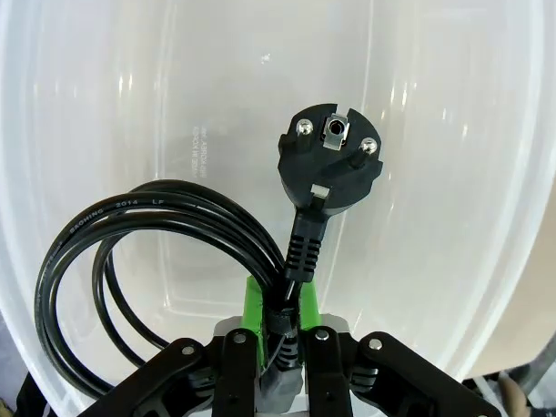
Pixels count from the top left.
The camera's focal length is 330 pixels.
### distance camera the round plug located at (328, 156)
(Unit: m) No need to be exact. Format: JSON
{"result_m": 0.11}

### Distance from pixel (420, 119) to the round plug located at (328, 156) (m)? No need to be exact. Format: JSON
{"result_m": 0.13}

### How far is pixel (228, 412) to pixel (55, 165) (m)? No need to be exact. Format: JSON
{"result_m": 0.19}

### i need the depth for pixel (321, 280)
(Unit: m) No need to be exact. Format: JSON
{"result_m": 0.24}

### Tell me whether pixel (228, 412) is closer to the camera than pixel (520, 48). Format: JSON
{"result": true}

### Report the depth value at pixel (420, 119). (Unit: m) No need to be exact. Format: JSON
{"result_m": 0.20}

